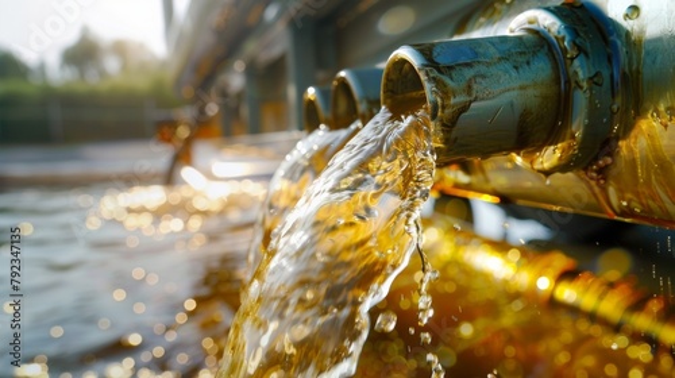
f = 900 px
the pipe opening at (x=402, y=87) depth value = 90 cm
the metal pipe at (x=478, y=92) width (real) = 11 cm
3D distance between the pipe opening at (x=402, y=87) and the metal pipe at (x=478, y=92) = 10 cm
